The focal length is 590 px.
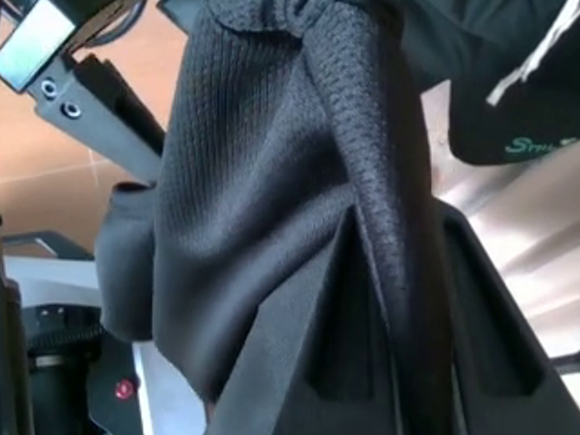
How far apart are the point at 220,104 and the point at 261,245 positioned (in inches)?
1.46

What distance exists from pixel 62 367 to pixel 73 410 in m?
0.072

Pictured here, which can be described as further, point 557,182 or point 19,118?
point 19,118

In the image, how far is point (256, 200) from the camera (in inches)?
5.78

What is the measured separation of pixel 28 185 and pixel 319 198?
1222 millimetres

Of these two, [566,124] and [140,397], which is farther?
[140,397]

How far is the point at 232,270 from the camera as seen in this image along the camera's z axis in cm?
16.2

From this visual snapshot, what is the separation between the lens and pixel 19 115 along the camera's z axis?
4.186ft

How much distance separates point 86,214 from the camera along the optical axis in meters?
1.239

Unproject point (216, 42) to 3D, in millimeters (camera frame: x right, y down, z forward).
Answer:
(-16, -39, 134)

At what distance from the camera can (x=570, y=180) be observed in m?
0.897

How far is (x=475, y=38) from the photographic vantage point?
54.9 cm

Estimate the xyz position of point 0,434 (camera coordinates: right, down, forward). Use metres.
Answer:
(-0.195, 0.147, 0.411)

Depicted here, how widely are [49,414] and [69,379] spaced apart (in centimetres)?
5.9

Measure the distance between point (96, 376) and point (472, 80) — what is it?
0.744 metres

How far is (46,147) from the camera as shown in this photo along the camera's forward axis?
1.264 meters

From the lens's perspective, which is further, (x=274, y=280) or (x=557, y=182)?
(x=557, y=182)

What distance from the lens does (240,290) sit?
162mm

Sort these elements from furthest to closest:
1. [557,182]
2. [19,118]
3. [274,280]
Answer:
[19,118] > [557,182] > [274,280]

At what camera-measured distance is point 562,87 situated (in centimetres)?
60.0

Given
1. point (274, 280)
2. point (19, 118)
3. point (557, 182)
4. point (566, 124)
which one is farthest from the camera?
point (19, 118)

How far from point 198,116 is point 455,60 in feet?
1.663

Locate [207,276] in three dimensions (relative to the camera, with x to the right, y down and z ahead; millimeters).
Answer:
(-23, 17, 168)
